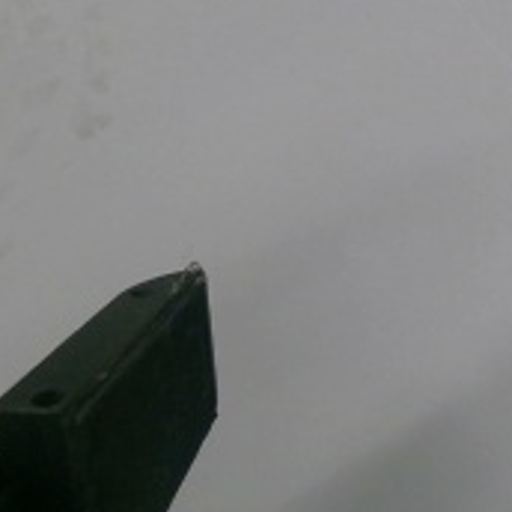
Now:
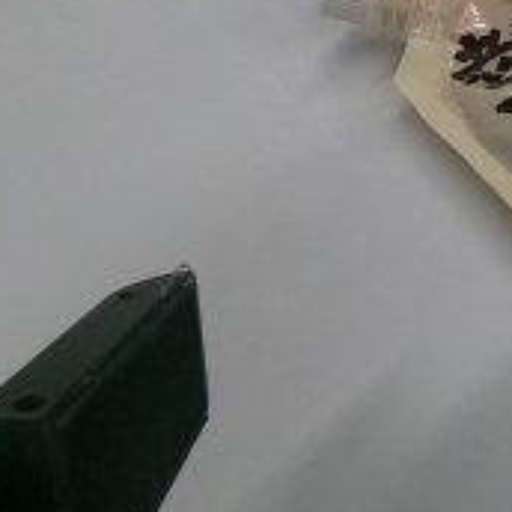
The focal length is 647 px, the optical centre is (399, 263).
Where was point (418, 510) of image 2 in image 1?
out of view
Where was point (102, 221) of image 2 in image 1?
[392, 180]
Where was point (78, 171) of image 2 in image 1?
[368, 135]
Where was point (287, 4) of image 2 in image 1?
out of view
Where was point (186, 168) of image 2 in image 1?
[465, 148]
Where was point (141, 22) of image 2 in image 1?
[417, 21]
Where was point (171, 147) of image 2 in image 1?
[450, 128]
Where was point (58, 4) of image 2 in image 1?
out of view
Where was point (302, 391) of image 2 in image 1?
out of view
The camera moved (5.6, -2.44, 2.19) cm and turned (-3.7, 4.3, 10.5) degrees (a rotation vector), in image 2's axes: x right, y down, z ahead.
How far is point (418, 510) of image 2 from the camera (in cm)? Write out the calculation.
Match in image 1: out of view, so can't triangulate
Depth: about 12.5 cm
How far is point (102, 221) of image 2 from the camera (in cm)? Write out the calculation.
Match in image 1: (392, 180)
Lens distortion: small
Corrected for the turn = (392, 180) rotated by (3.7, -4.3, -10.5) degrees = (324, 144)
Shift in x = 324 - 102 = 222 px
Pixels from centre = 324 - 399 = -75 px
Depth = (focal length * move right - pixels from centre * move ahead) / shift = (647 * 5.6 - (-75) * 2.19) / 222 = (3623.2 - (-164.25)) / 222 = 3787.45 / 222 = 17.1 cm
